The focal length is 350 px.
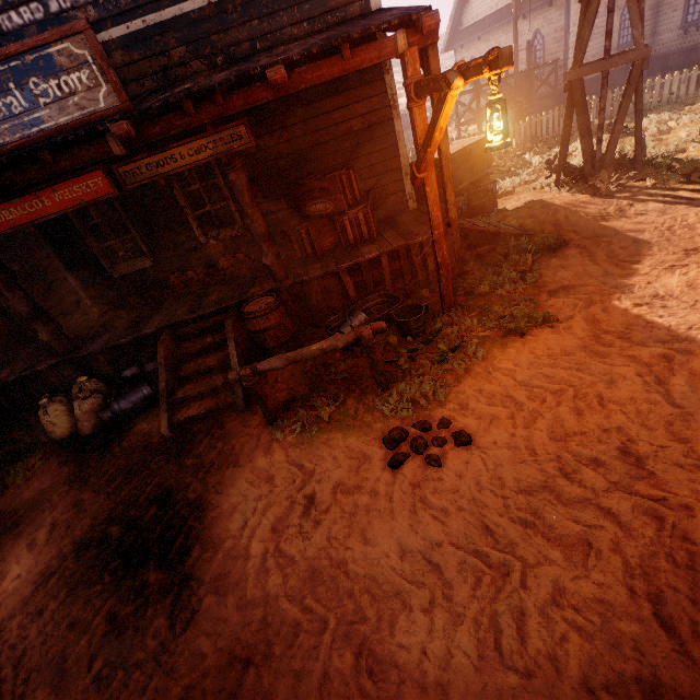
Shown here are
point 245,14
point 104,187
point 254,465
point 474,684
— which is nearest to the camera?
point 474,684

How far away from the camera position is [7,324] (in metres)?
7.30

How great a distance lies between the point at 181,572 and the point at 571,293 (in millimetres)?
5963

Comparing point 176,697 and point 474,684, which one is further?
point 176,697

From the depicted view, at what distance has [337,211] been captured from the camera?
20.6ft

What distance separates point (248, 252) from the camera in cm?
724

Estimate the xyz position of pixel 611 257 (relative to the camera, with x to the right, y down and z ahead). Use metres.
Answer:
(4.22, -1.49, 5.64)

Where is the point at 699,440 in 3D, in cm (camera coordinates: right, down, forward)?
(291, 75, 292)

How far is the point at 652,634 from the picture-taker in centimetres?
209

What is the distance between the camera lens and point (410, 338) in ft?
16.6

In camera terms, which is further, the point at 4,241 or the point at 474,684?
the point at 4,241

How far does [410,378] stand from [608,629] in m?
2.72

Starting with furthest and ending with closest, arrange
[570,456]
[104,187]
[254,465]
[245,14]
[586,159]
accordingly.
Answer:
1. [586,159]
2. [245,14]
3. [104,187]
4. [254,465]
5. [570,456]

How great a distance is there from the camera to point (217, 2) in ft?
18.0

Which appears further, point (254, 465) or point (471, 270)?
point (471, 270)

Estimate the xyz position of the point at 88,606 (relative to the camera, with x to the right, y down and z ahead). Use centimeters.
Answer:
(-245, 240, 328)

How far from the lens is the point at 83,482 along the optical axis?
479 cm

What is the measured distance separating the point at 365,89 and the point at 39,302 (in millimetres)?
8348

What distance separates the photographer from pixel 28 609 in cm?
342

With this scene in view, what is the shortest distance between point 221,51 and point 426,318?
18.2 feet

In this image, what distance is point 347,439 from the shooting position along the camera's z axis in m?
4.05

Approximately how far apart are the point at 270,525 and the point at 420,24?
19.4ft

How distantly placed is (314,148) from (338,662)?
7387 millimetres
